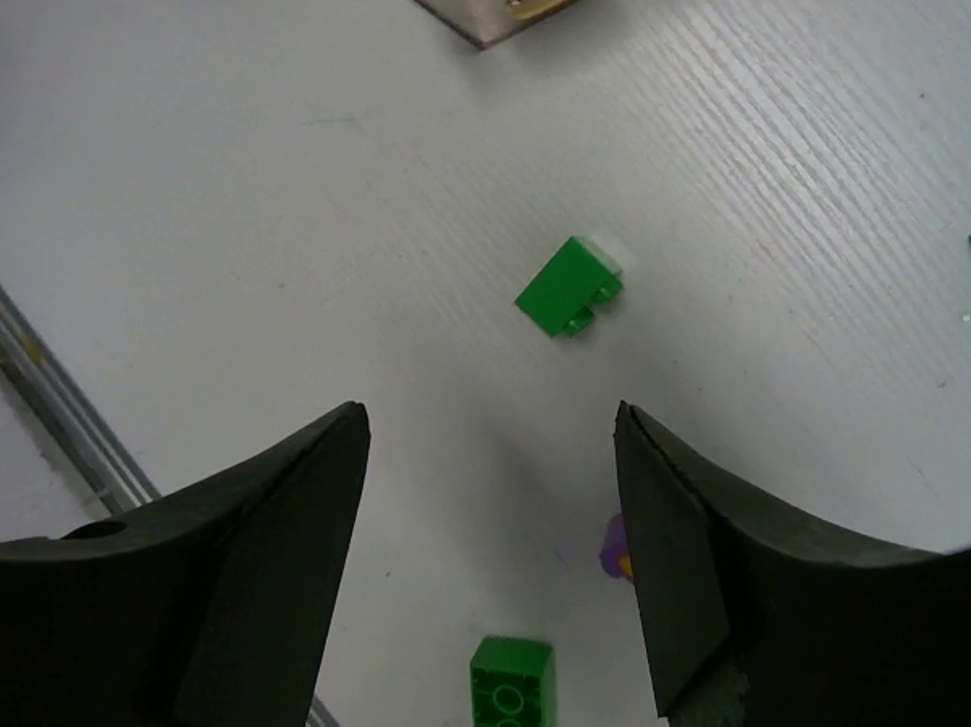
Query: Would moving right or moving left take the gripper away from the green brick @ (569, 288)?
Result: left
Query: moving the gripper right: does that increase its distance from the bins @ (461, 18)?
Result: yes
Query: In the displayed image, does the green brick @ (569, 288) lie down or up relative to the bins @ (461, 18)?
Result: down
